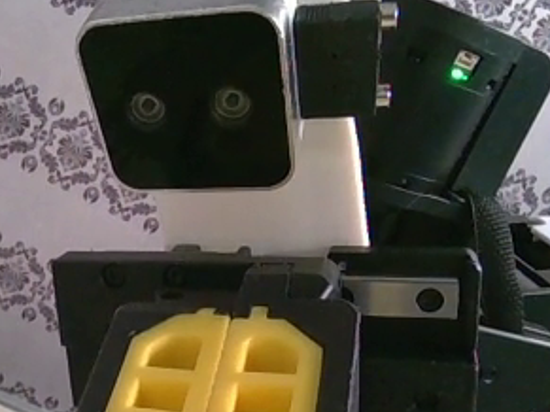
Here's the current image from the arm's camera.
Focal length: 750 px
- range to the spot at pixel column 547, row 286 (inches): 11
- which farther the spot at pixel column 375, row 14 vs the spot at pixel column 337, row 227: spot at pixel column 337, row 227
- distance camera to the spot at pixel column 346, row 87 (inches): 6
